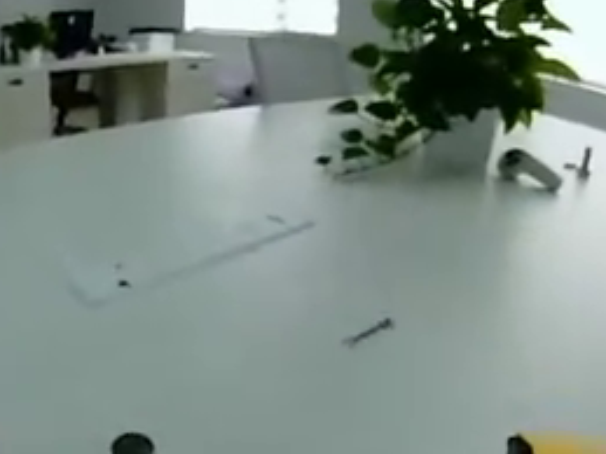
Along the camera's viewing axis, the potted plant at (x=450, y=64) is 79.3 centimetres out.
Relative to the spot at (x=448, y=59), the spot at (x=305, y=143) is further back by 16.0 centimetres.
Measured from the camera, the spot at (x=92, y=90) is 378.0 centimetres away.
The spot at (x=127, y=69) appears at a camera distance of 328.8 centimetres.
